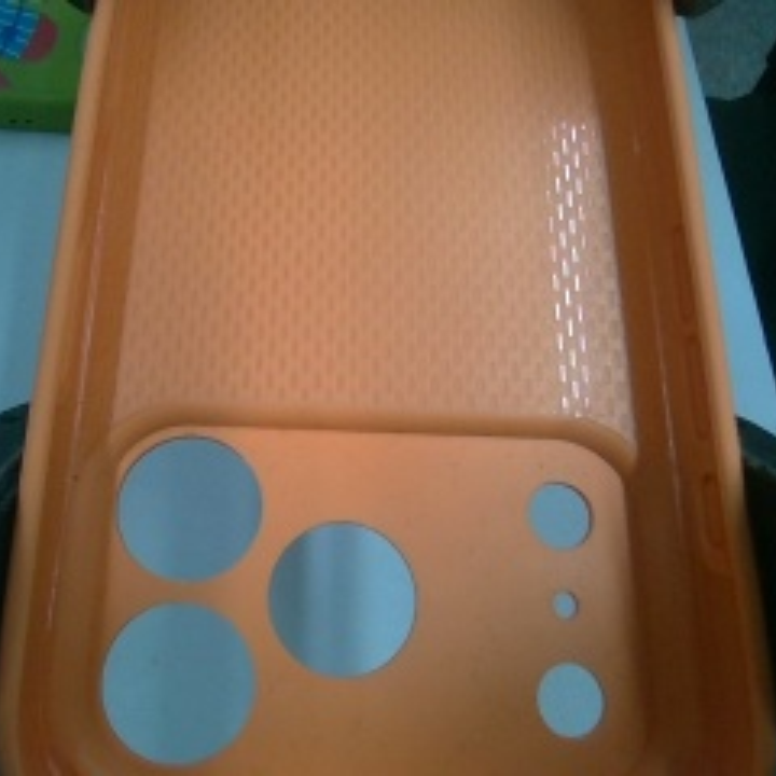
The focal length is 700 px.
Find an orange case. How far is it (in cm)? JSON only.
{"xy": [379, 292], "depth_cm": 9.4}
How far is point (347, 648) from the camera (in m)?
0.170
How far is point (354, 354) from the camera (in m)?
0.091
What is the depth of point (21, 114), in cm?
20.3
